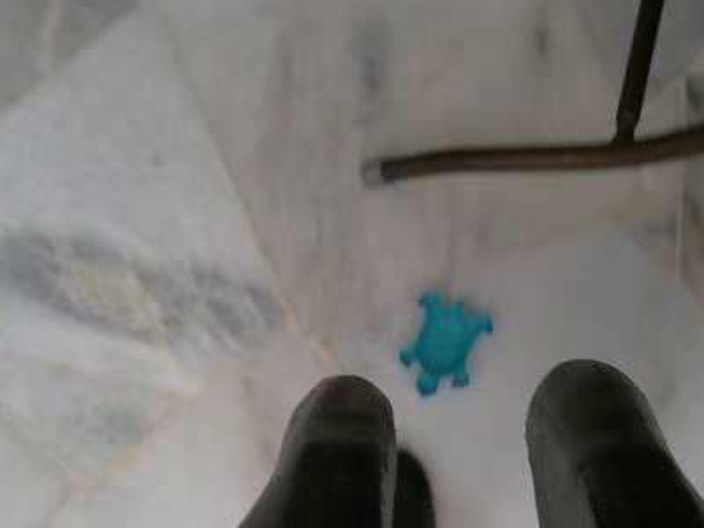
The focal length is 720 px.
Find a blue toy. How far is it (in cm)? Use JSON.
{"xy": [447, 338], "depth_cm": 64.9}
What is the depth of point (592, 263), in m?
0.66
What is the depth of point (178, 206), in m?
0.65
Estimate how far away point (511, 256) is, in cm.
65.9
